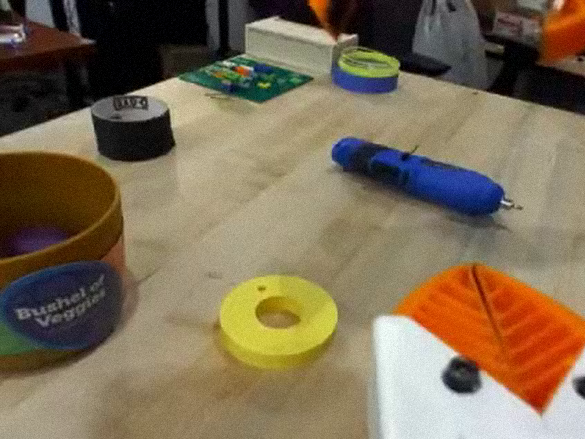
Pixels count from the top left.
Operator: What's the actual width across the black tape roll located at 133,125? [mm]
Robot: Around 85 mm, I'd say.
